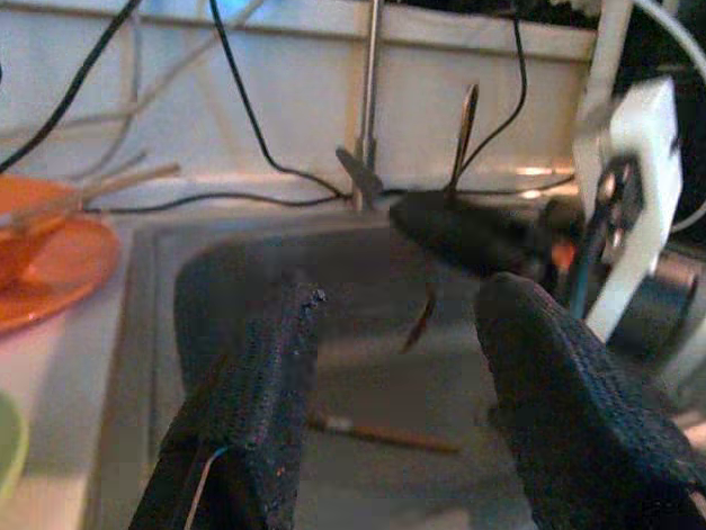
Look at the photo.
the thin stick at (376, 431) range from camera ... 47.3 centimeters.
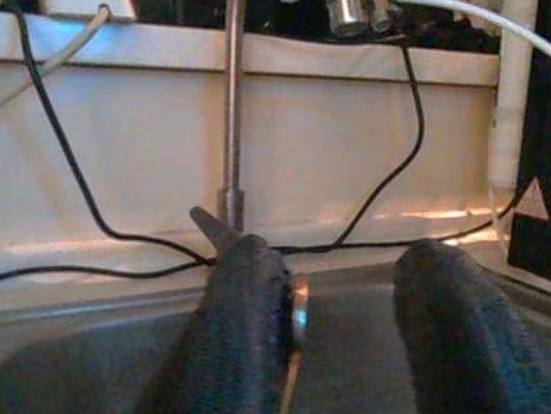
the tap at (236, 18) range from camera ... 49.8 centimeters.
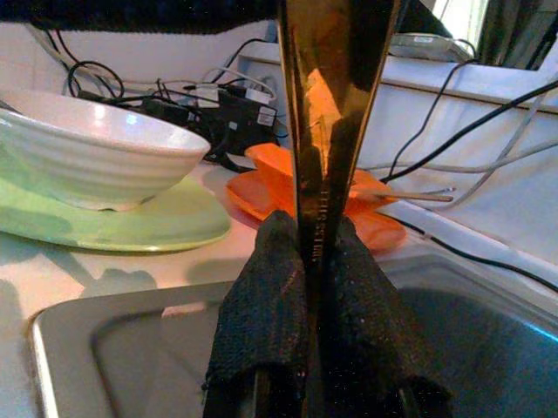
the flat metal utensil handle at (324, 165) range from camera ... 6.9 centimeters.
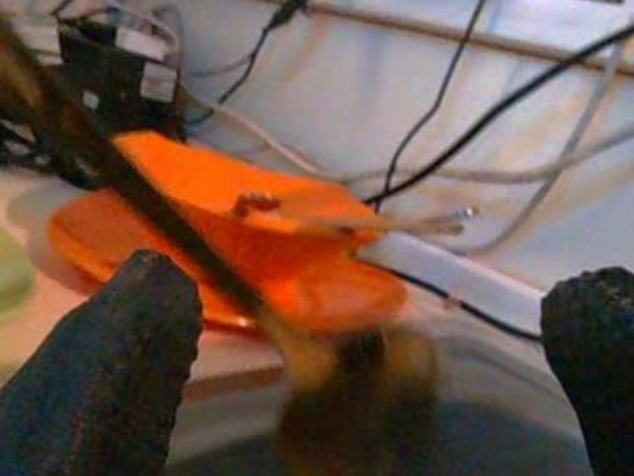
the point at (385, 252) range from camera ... 54.8 centimeters.
